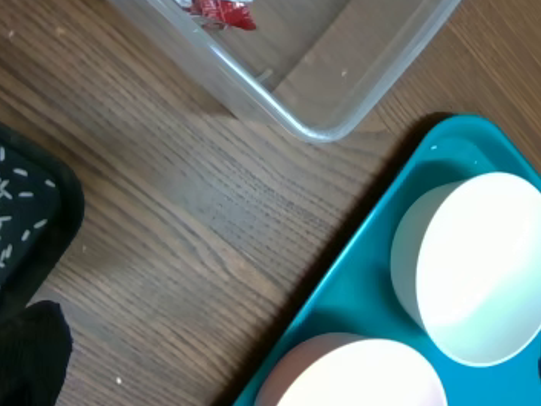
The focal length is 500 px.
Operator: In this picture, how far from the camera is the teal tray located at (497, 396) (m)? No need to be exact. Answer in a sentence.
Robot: The range from the camera to the teal tray located at (497, 396) is 0.38 metres.
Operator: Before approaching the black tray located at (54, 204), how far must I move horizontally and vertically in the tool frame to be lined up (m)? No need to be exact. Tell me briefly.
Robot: Go 0.12 metres to the left and 0.06 metres down.
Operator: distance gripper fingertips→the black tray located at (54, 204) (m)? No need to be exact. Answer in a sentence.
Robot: The black tray located at (54, 204) lies roughly 0.19 metres from the fingertips.
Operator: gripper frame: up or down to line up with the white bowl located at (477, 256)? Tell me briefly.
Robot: It's down.
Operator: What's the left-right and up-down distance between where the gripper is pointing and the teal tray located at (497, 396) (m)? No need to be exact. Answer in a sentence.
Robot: You point straight at the teal tray located at (497, 396) after moving 0.15 metres to the right and 0.26 metres down.
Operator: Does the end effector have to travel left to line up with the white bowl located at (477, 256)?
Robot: Nope.
